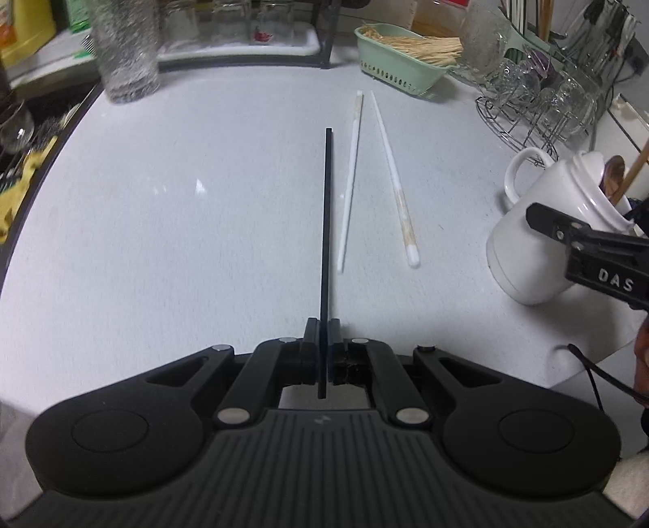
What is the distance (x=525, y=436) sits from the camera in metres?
0.045

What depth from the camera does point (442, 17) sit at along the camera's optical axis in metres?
0.352

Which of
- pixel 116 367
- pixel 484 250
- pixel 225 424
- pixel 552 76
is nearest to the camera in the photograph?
pixel 225 424

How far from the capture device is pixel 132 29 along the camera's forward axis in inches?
8.45

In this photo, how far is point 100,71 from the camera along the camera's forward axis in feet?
0.774

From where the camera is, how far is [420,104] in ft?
1.198

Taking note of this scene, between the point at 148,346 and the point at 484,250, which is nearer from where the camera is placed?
the point at 148,346

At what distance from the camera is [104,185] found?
0.725 ft

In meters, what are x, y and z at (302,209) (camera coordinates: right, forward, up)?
(-0.017, 0.239, 0.037)

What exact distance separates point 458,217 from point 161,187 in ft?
0.877

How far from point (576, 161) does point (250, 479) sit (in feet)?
0.835

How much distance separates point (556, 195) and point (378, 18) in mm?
484

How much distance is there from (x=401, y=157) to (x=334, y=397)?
0.234 meters

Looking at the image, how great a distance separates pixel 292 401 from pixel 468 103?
47.9 centimetres

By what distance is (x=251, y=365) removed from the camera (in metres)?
0.084

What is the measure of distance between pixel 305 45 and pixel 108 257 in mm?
393

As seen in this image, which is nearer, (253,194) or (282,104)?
(253,194)

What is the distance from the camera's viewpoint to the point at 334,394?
0.170 meters

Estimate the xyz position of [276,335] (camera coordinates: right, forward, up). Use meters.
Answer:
(-0.030, 0.186, -0.050)

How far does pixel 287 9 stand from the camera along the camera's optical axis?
0.324 meters

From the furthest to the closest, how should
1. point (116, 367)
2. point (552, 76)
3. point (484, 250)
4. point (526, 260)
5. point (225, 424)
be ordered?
point (552, 76) → point (484, 250) → point (526, 260) → point (116, 367) → point (225, 424)

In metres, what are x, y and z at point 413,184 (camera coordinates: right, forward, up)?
(0.086, 0.276, 0.068)

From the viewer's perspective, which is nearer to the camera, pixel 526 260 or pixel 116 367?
pixel 116 367
